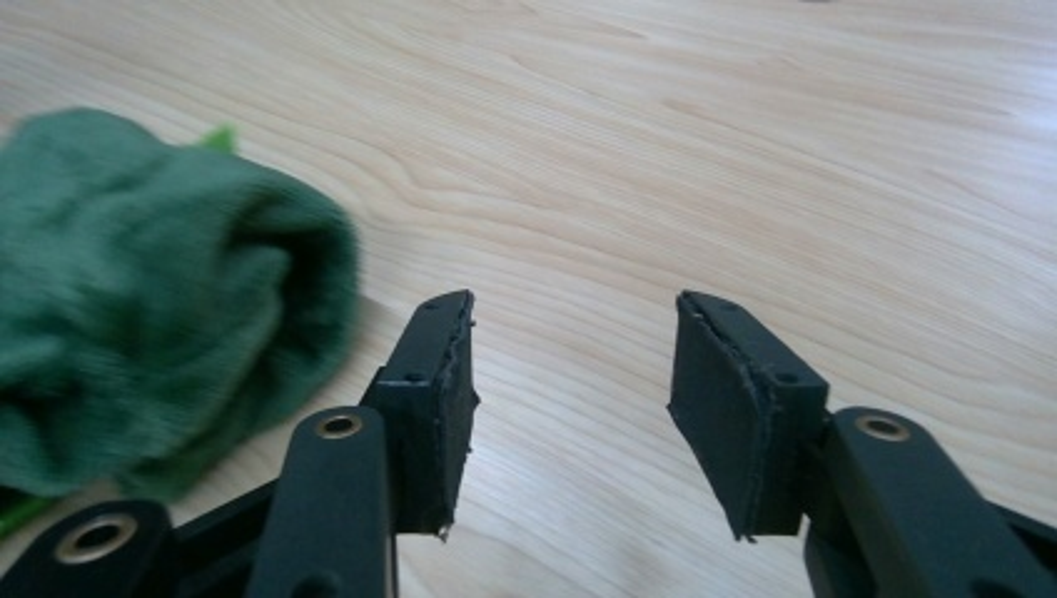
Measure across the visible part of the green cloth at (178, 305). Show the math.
Real size ≈ 10.5 cm
Edges: (178, 148), (178, 494)
Size in pixels = 494 - 148 = 346 px
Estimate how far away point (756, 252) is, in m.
0.206
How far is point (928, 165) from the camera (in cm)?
22.8
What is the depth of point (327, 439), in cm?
6.5
